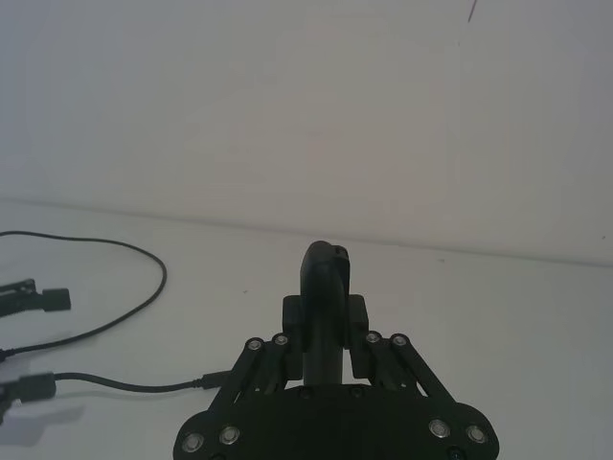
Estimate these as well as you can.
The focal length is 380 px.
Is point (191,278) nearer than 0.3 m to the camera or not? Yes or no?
no
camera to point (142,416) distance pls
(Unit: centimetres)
27.4
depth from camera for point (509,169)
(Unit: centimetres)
45.3
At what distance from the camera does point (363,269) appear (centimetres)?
44.6
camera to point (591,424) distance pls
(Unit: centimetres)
28.7
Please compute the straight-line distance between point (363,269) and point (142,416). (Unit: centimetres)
27.0
